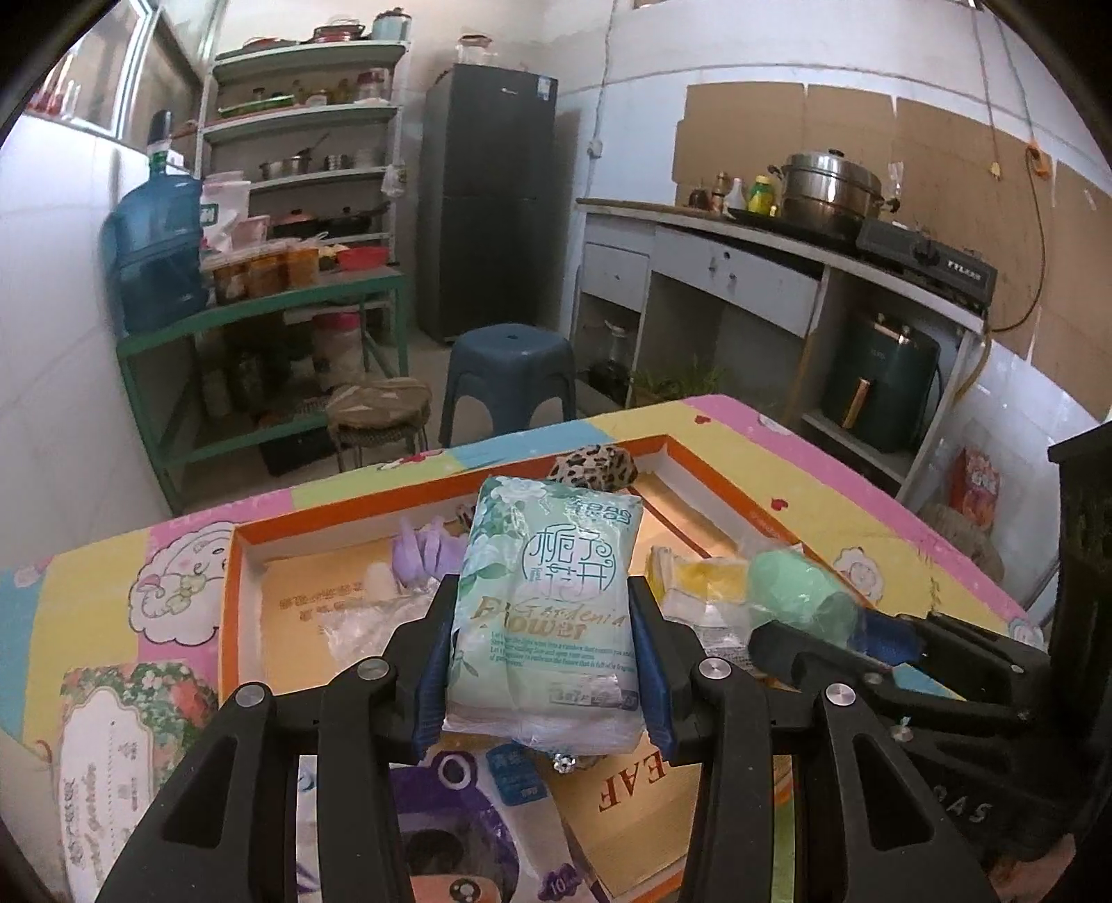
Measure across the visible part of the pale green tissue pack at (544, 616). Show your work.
Physical size ≈ 4.3 cm
Edges: (454, 609), (631, 624)
Apparent size = sqrt((631 - 454)^2 + (624 - 609)^2) = 178 px
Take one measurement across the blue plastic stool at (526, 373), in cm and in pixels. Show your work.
Physical size ≈ 34.7 cm
Edges: (445, 391), (573, 363)
Apparent size = sqrt((573 - 445)^2 + (391 - 363)^2) = 131 px
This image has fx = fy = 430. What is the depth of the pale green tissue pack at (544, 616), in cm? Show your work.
Distance from the camera = focal length * physical size / apparent size = 430 * 4.3 / 178 = 10.4 cm
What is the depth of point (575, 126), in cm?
175.6
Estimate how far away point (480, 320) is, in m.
2.153
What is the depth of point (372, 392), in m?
0.929
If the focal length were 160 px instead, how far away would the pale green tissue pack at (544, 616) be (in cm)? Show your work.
Distance from the camera = focal length * physical size / apparent size = 160 * 4.3 / 178 = 3.9 cm
